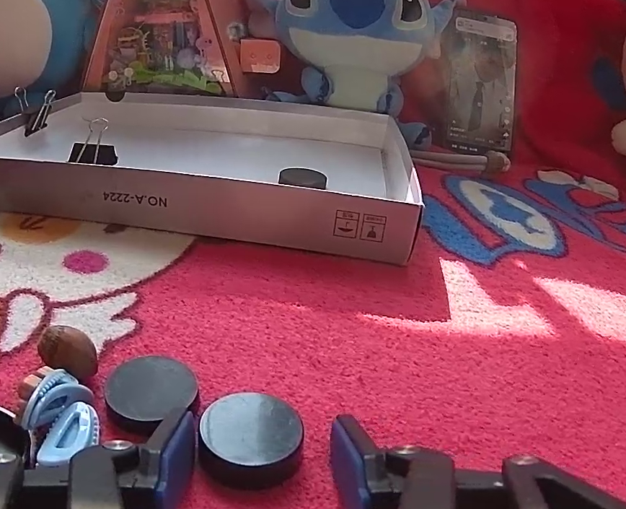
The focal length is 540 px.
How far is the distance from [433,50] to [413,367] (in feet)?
1.34

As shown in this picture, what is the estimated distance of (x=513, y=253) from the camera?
1.043 feet

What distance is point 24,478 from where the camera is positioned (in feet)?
0.26

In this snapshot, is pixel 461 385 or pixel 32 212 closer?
pixel 461 385

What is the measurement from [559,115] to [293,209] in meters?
0.41

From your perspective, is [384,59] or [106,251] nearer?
[106,251]

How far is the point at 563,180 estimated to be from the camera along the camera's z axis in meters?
0.48

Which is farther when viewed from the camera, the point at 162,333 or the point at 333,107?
the point at 333,107

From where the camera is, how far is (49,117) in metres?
0.42

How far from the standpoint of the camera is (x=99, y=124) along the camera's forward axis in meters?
0.47

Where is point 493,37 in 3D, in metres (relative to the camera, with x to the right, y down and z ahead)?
(0.198, -0.234, 0.526)

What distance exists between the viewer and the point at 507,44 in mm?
527

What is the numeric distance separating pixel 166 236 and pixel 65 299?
7.8 centimetres

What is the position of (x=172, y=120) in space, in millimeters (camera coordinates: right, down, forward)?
(-130, -127, 483)

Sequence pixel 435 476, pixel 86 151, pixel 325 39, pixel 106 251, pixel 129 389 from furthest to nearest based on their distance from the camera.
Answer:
pixel 325 39
pixel 86 151
pixel 106 251
pixel 129 389
pixel 435 476

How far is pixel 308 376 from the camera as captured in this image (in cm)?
20.0

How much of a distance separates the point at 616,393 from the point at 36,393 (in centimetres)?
22.3

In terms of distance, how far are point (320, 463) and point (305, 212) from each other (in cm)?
14.5

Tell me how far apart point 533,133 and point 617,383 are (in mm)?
394

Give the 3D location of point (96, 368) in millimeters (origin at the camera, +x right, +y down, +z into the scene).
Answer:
(-78, 41, 180)

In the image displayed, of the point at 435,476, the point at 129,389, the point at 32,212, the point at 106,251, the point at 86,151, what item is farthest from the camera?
the point at 86,151

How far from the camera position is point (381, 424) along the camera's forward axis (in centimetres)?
18.0

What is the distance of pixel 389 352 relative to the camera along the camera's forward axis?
0.22 metres
